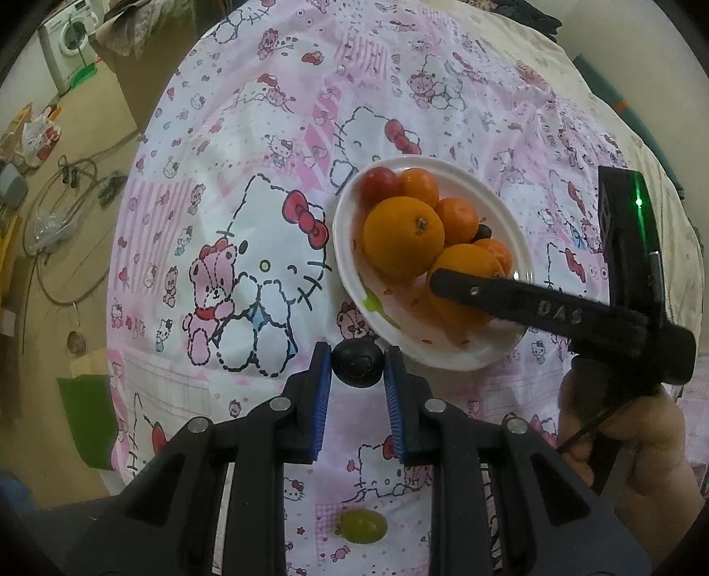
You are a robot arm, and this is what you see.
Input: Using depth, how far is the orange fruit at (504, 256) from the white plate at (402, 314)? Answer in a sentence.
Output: The segment joining the orange fruit at (504, 256) and the white plate at (402, 314) has a length of 0.106 meters.
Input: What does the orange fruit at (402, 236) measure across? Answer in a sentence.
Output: The real width of the orange fruit at (402, 236) is roughly 0.057 meters.
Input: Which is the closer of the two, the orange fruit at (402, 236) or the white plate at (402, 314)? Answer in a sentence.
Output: The nearer to the camera, of the orange fruit at (402, 236) and the white plate at (402, 314), is the orange fruit.
